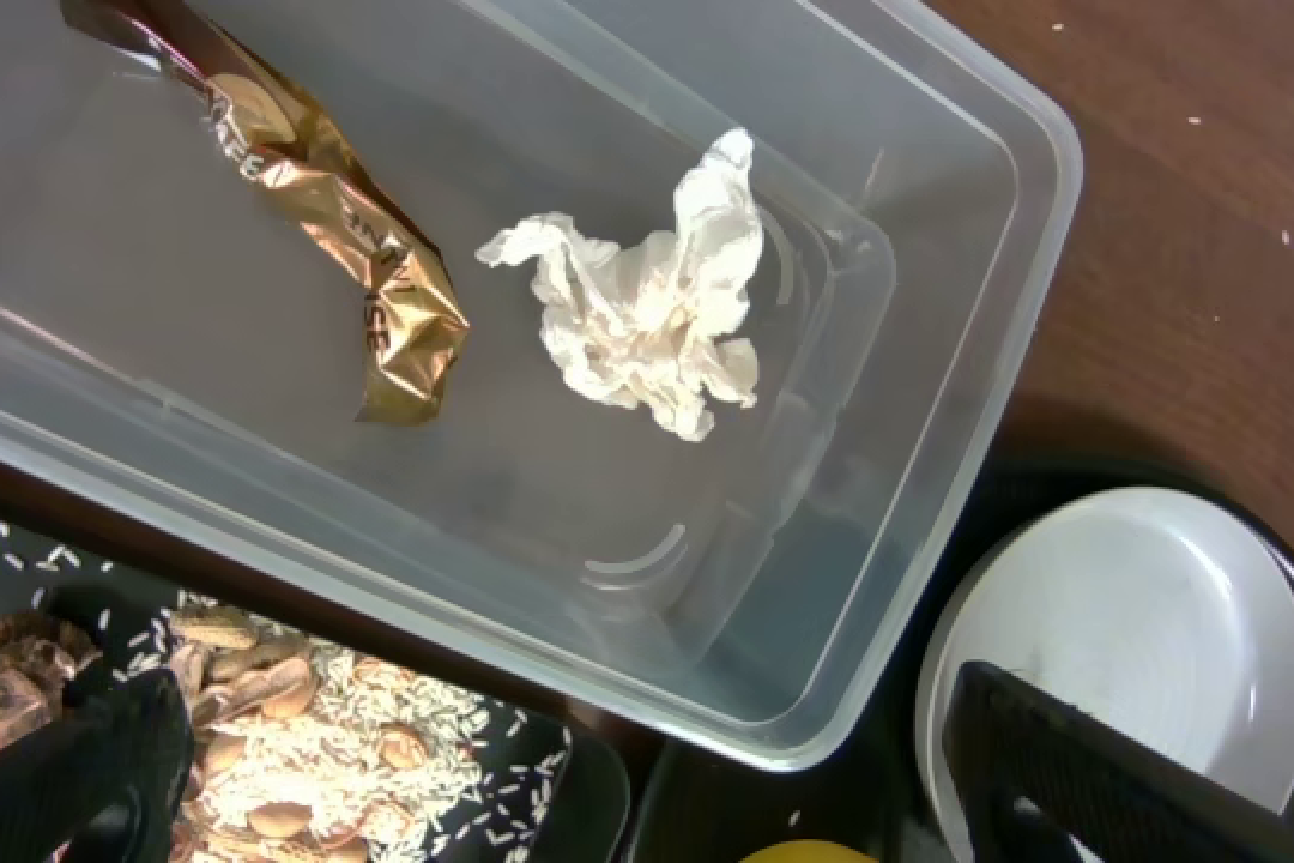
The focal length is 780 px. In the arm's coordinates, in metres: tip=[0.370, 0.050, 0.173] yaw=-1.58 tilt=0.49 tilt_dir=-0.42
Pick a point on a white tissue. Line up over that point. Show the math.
White tissue: pixel (645, 300)
Spot straight below the gripper: (460, 524)
Error right in the image ≈ 0.053 m
Error up in the image ≈ 0.073 m
Image right, in the arm's axes = (cos(yaw), sin(yaw)) = (cos(-1.58), sin(-1.58)) = (-0.009, -1.000)
Image up, in the arm's axes = (-sin(yaw), cos(yaw)) = (1.000, -0.009)
Move = error right × image right + error up × image up = 0.053 × (-0.009, -1.000) + 0.073 × (1.000, -0.009) = (0.073, -0.054) m
New position = tip + move = (0.370, 0.050) + (0.073, -0.054) = (0.443, -0.004) m
Length of the move = √(0.073² + (-0.054)²) = 0.091 m
Lined up already (within 0.02 m)? 0.091 ≥ 0.02, so no
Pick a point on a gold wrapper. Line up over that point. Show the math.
Gold wrapper: pixel (288, 147)
Spot straight below the gripper: (460, 524)
Error right in the image ≈ -0.054 m
Error up in the image ≈ 0.116 m
Image right, in the arm's axes = (cos(yaw), sin(yaw)) = (cos(-1.58), sin(-1.58)) = (-0.009, -1.000)
Image up, in the arm's axes = (-sin(yaw), cos(yaw)) = (1.000, -0.009)
Move = error right × image right + error up × image up = -0.054 × (-0.009, -1.000) + 0.116 × (1.000, -0.009) = (0.116, 0.053) m
New position = tip + move = (0.370, 0.050) + (0.116, 0.053) = (0.486, 0.103) m
Length of the move = √(0.116² + 0.053²) = 0.128 m
Lined up already (within 0.02 m)? 0.128 ≥ 0.02, so no
